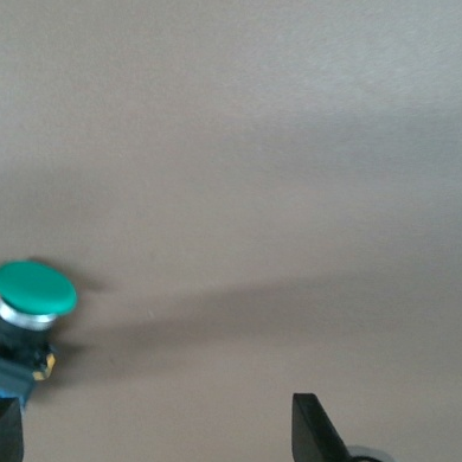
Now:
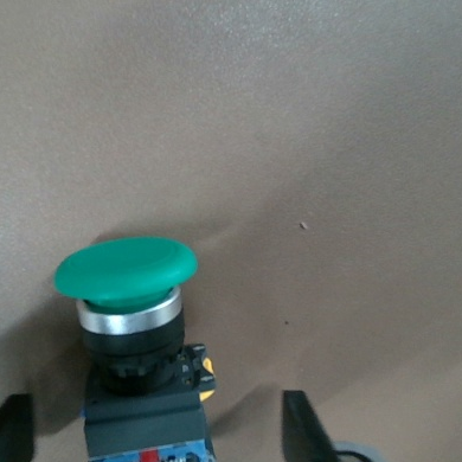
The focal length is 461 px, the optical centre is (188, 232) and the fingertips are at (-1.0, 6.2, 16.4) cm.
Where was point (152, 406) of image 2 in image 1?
[5, 365]
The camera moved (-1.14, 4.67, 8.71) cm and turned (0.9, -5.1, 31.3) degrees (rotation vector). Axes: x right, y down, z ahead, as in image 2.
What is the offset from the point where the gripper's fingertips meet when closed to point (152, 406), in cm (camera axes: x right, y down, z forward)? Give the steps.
In image 1: (5, 365)
Lens distortion: small, but the point shifts too little to triangulate reliably
Estimated depth ~ 12.7 cm
Right of the camera = (x - centre x) * depth / focal length = (152 - 188) * 12.7 / 461 = -1.0 cm
Down from the camera = (y - centre y) * depth / focal length = (406 - 232) * 12.7 / 461 = 4.8 cm
Offset = (right, down, depth) - fingertips = (-1.0, 4.8, 12.7) - (-1.0, 6.2, 16.4) = (0.0, -1.4, -3.7) cm
If I closed now, would that point be between the fingertips? maybe
